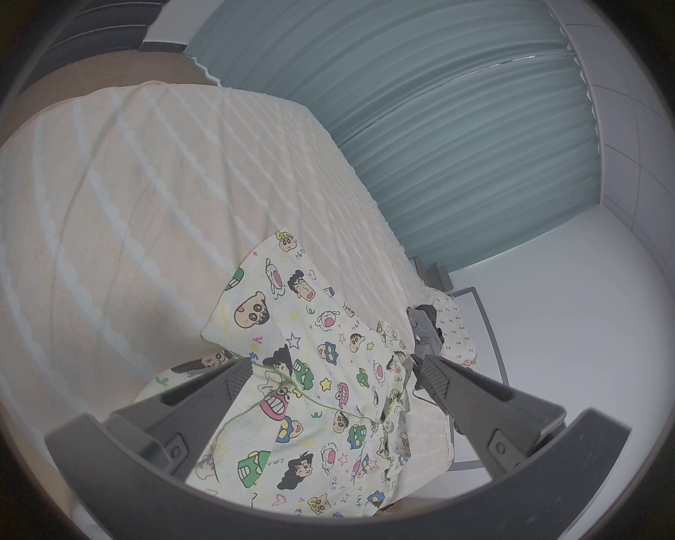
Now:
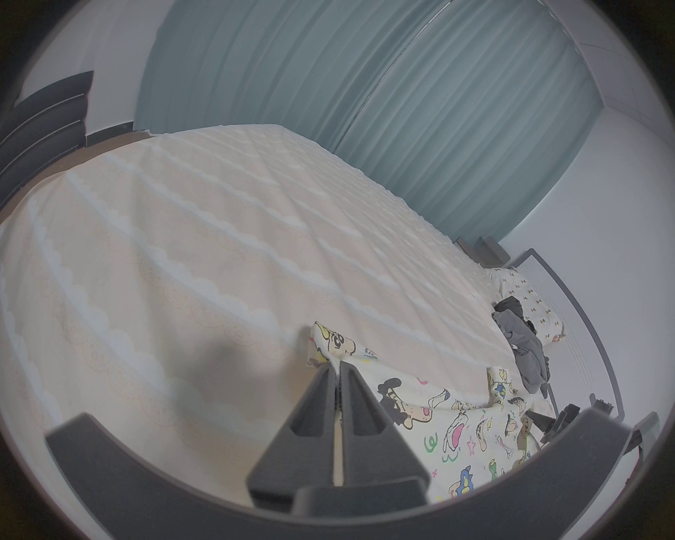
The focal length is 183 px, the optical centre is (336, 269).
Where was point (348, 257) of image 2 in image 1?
[311, 207]
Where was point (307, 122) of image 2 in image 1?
[330, 112]
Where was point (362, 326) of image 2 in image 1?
[303, 233]
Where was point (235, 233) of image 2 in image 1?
[261, 169]
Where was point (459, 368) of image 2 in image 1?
[352, 295]
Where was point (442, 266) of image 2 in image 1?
[377, 253]
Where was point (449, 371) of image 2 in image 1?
[343, 289]
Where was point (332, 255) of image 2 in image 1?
[302, 201]
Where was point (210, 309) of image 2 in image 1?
[245, 190]
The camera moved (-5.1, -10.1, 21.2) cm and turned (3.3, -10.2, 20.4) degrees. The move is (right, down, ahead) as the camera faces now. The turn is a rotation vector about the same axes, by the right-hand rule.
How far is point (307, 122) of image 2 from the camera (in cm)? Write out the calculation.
In image 1: (330, 112)
Lens distortion: too large to triangulate
Depth ≈ 89.9 cm
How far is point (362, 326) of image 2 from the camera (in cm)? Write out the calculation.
In image 1: (303, 233)
Lens distortion: small
With the camera's turn undone = (303, 233) rotated by (-3.3, 10.2, -20.4) degrees = (327, 252)
Parallax in y = 252 - 326 = -74 px
Pixels from centre = 252 - 269 = -17 px
Depth = (focal length · move down - pixels from centre · move ahead) / parallax = (183 · (-10.1) - (-17) · 21.2) / (-74) = (-1848.3 - (-360.4)) / (-74) = -1487.9 / (-74) = 20.1 cm
